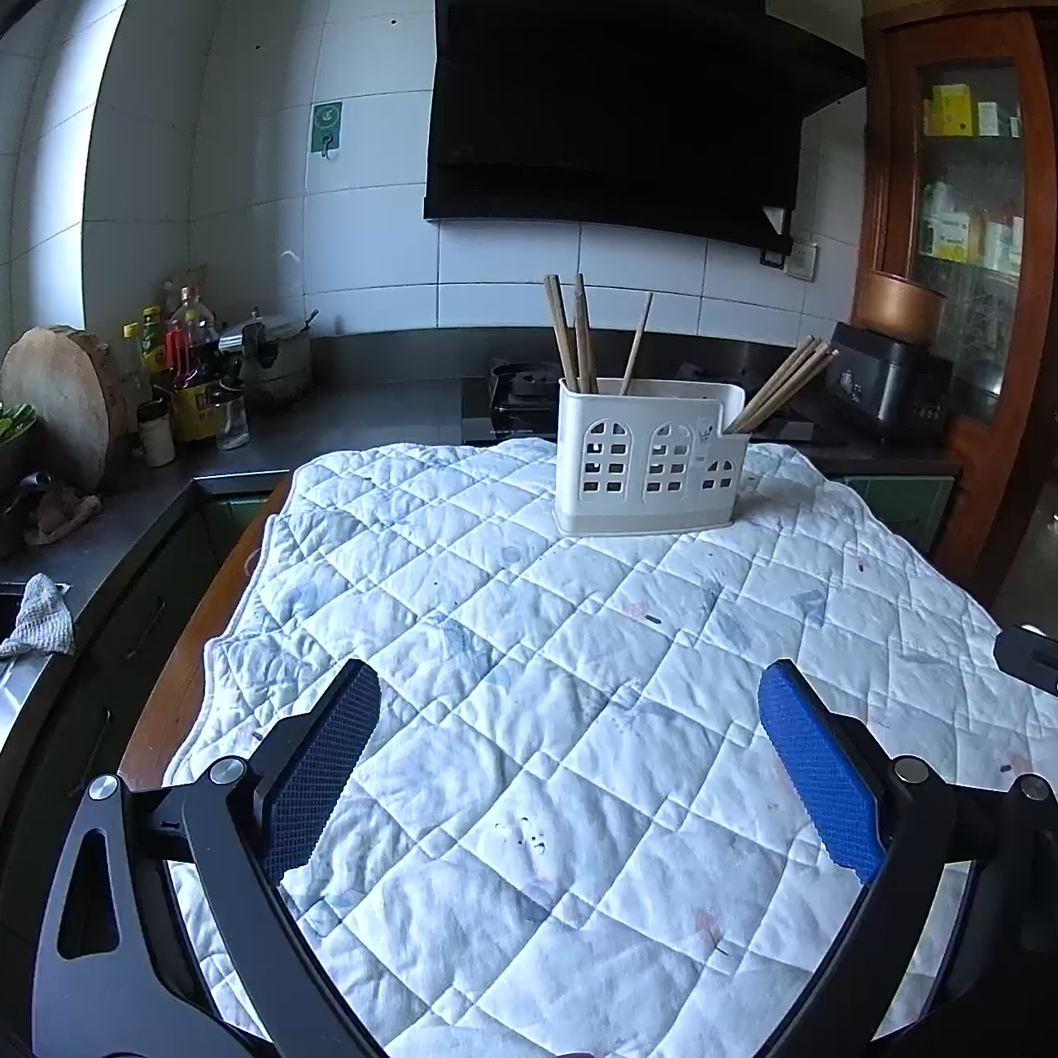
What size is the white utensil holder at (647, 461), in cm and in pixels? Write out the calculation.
Real size ≈ 15.6 cm
Edges: (649, 533), (654, 380)
Size in the image = √((654 − 649)² + (533 − 380)²) = 153 px
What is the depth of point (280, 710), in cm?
27.8
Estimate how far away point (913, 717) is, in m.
0.29
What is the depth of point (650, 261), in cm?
110.0
